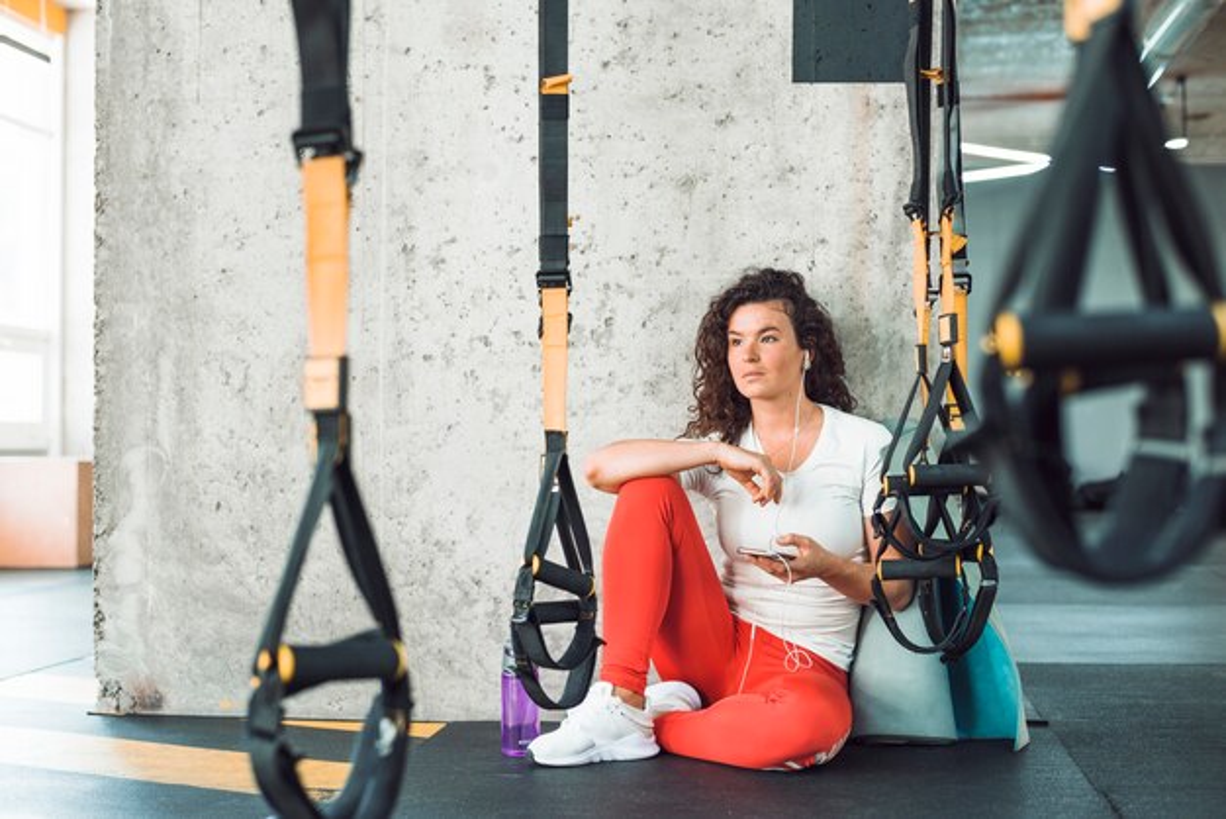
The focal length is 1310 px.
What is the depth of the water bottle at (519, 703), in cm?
314.6
